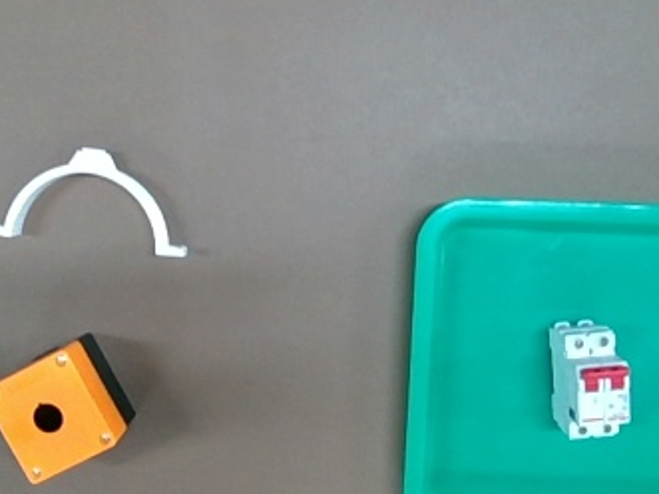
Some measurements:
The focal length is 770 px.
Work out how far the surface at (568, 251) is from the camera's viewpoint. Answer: Looks like 58.4 cm.
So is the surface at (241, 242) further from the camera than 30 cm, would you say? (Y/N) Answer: Y
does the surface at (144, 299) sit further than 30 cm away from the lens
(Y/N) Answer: Y
